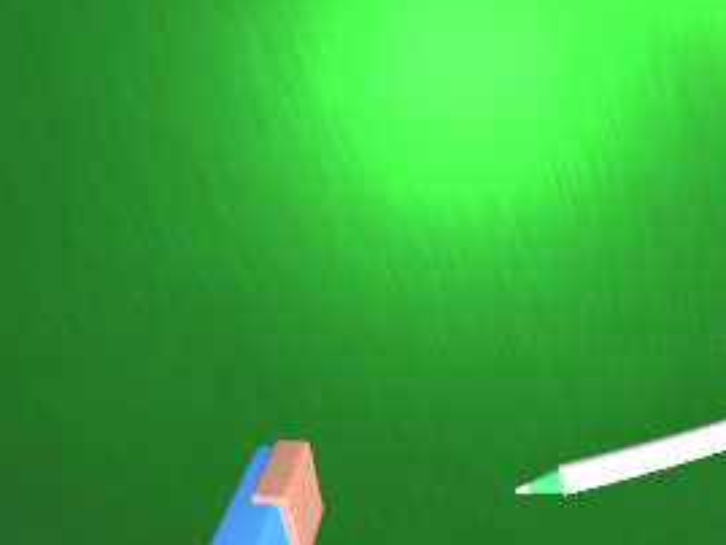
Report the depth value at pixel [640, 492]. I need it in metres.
The camera is separated from pixel [640, 492] by 0.145 m.

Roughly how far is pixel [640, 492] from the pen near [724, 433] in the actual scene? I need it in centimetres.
A string stretched from pixel [640, 492] to the pen near [724, 433] would measure 2.9 cm.

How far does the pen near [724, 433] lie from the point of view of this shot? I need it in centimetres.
The pen near [724, 433] has a depth from the camera of 12.9 cm.

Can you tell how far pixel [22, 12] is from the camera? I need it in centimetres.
The distance between the lens and pixel [22, 12] is 10.6 cm.

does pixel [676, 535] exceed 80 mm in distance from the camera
yes

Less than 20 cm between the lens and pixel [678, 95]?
yes

